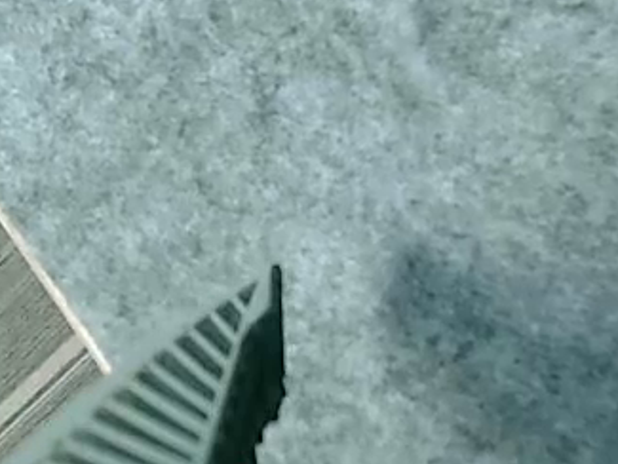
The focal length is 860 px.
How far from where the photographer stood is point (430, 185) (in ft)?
0.513

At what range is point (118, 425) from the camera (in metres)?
0.096

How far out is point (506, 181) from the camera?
150 millimetres

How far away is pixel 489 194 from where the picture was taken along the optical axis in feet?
0.499

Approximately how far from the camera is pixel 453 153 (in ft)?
0.503
